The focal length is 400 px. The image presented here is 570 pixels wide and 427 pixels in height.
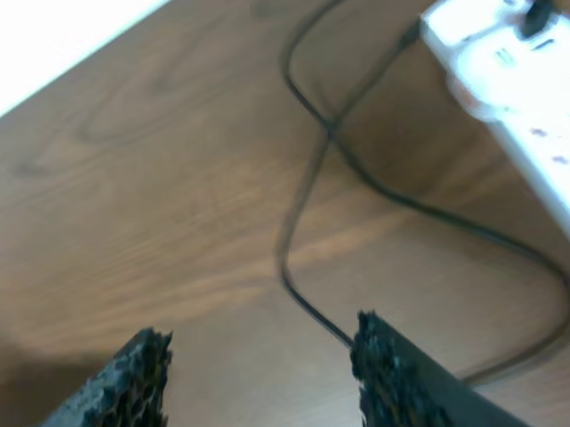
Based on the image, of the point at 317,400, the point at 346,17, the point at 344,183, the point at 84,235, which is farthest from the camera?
the point at 84,235

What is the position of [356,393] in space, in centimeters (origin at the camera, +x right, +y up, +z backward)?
(5.0, -12.9, -28.9)

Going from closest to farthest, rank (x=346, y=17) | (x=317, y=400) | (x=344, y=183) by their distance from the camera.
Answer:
1. (x=317, y=400)
2. (x=344, y=183)
3. (x=346, y=17)

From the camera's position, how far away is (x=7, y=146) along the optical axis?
46.1 cm

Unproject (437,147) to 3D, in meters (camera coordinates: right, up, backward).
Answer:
(0.117, 0.051, -0.317)

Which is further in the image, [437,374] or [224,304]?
[224,304]

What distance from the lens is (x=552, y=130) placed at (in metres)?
0.275

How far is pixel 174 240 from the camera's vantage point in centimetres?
36.2

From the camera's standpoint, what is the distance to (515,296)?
27.8cm

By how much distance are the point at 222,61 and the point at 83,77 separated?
18.6 centimetres

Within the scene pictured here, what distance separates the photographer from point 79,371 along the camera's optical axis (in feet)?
1.169

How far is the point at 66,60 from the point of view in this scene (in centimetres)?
44.1

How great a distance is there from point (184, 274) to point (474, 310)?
0.230 metres

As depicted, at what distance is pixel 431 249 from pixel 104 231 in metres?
0.304

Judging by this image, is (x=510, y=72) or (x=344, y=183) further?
(x=344, y=183)

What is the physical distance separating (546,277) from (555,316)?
2.5 centimetres

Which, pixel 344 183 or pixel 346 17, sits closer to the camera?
pixel 344 183

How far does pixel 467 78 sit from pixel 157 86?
0.974ft

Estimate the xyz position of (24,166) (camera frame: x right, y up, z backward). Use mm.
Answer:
(-313, 57, -445)

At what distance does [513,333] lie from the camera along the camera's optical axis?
0.895ft

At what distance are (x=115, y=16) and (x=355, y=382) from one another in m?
0.436

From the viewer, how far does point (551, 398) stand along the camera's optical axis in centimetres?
25.9

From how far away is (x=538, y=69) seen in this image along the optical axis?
253 millimetres
